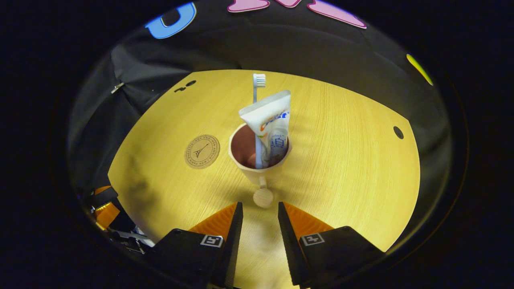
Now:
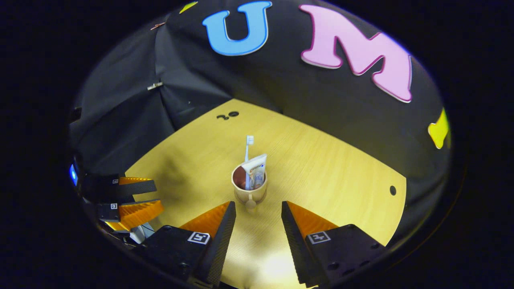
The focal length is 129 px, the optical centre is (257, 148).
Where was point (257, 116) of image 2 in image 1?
[213, 78]
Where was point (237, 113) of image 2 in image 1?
[194, 81]
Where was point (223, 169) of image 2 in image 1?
[178, 135]
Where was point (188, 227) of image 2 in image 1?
on the gripper
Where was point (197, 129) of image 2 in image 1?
[158, 109]
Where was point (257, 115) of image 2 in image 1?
[213, 77]
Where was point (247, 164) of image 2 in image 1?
moved
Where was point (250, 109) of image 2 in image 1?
[207, 75]
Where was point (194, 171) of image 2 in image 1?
[154, 146]
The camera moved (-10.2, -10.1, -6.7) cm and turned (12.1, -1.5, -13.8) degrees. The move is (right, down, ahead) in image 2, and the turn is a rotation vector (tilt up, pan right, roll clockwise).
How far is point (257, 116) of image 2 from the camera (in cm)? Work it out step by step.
Match in image 1: (213, 78)
Lens distortion: too large to triangulate
Estimated depth: about 59.7 cm
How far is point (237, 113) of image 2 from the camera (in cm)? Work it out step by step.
Match in image 1: (194, 81)
Lens distortion: too large to triangulate
Estimated depth: about 62.3 cm
